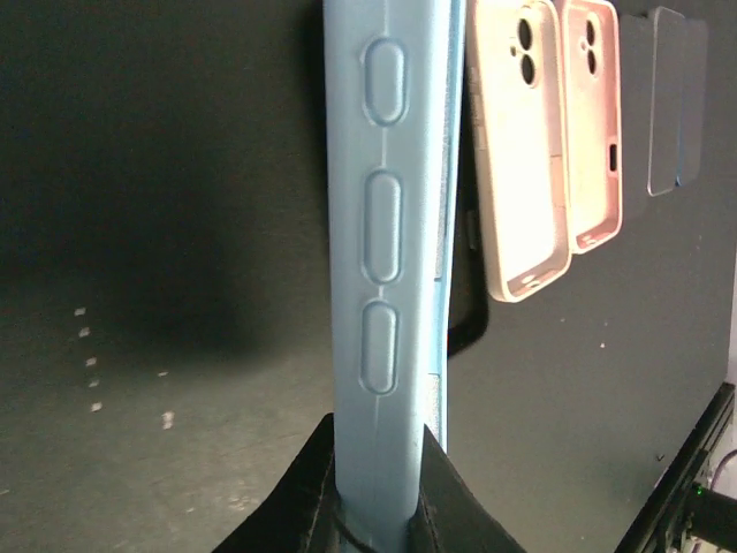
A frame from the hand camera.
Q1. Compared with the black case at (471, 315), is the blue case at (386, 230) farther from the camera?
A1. No.

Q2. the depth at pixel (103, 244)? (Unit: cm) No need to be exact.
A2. Around 12cm.

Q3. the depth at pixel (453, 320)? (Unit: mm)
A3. Around 217mm.

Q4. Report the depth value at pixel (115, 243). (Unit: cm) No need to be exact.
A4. Around 12cm.

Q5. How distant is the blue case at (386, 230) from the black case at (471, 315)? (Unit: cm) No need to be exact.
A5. Around 19cm.

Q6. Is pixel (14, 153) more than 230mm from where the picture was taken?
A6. No.

